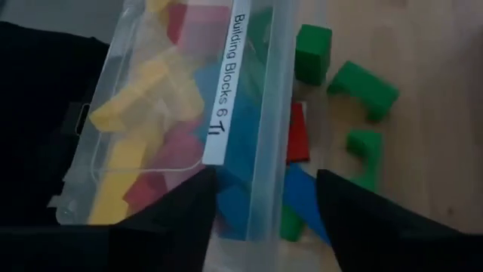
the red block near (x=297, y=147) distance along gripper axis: 12.3cm
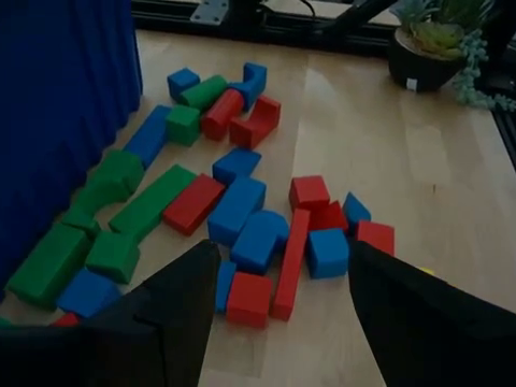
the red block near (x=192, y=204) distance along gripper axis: 20.3cm
